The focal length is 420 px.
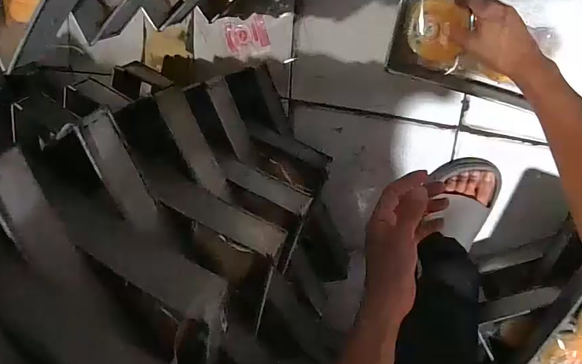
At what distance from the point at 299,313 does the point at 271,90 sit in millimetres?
374

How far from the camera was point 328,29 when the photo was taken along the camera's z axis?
2.115 ft

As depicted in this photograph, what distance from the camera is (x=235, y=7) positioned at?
0.678 meters

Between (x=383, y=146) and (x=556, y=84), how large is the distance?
1.260ft

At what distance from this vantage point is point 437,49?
576 mm

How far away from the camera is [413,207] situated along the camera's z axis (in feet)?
1.351

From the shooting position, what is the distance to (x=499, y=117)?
0.615 m

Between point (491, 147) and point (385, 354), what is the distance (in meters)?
0.433

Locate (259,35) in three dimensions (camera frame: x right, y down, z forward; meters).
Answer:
(-0.064, -0.250, 0.693)

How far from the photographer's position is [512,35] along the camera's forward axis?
1.251ft

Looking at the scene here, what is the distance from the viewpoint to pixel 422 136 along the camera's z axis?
0.675 m

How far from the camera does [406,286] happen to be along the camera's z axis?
1.309 feet

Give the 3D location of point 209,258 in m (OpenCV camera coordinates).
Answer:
(-0.099, 0.088, 0.479)

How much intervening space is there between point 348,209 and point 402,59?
30.8 cm

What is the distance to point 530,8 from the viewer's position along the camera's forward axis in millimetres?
504

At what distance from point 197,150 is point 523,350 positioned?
0.623m

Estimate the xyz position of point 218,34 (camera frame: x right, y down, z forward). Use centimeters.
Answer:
(-14.3, -26.3, 72.1)
